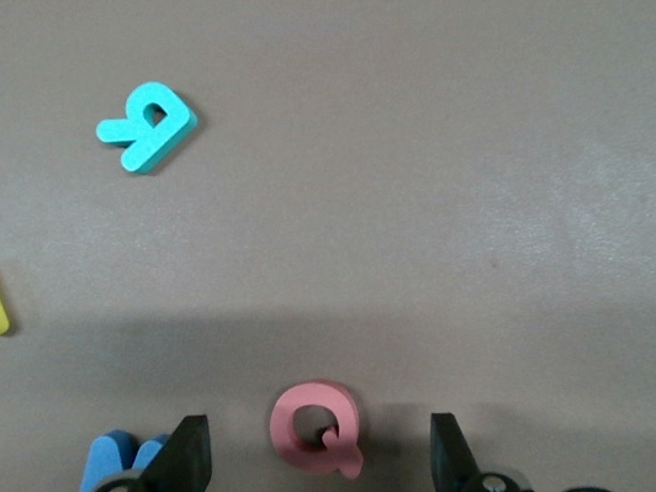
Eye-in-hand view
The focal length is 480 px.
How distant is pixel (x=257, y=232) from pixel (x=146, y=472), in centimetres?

approx 9.5 cm

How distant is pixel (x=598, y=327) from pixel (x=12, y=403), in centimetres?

approx 23.2 cm

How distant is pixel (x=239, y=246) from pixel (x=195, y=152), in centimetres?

approx 4.3 cm

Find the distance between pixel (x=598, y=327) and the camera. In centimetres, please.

Depth: 16.7 cm.

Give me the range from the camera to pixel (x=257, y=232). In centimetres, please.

That's 18.9 cm.

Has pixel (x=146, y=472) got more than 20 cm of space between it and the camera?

No.

